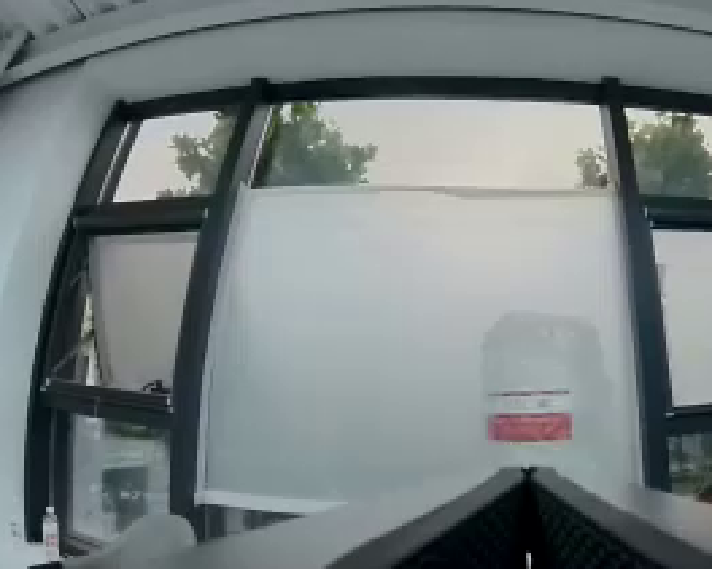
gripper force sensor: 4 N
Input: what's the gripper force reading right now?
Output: the gripper force sensor reads 4 N.
Input: Checking: how far is the point near 535,389 from my camera right now? Report lengths in m.
Output: 0.71 m
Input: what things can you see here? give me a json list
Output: ["windows with dark frames", "white blind", "trees", "small bottle", "translucent container with a red and white label", "white wall"]
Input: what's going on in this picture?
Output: it's a view up at dark-framed windows with a pale blind over the middle one, treetops outside, and a see-through container with a red and white label in front.
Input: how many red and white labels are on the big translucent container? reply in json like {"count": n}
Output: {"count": 1}
Input: What's the depth of the surface at 645,9 in this frame? Report lengths in m.
Output: 1.14 m
Input: What distance is the surface at 583,122 from the camera at? Report lengths in m.
Output: 1.52 m
Input: Estimate the camera's range to the surface at 446,338. Report lengths in m.
Output: 1.41 m
